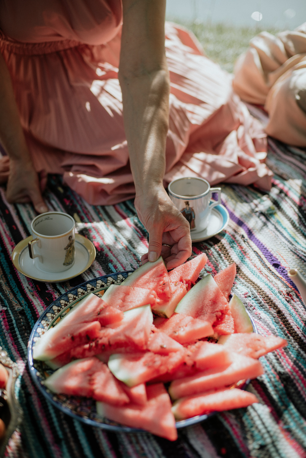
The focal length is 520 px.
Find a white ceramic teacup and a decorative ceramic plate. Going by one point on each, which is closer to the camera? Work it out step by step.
White ceramic teacup: pixel (52, 242), depth ≈ 86.1 cm
Decorative ceramic plate: pixel (44, 371), depth ≈ 68.8 cm
Depths: 68.8 < 86.1
Closer: decorative ceramic plate
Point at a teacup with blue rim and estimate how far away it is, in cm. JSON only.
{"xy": [194, 200], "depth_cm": 96.0}
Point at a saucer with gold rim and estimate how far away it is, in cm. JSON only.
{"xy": [51, 276], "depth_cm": 88.7}
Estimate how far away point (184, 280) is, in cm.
82.6
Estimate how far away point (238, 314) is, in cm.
76.8
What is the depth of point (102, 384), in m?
0.657
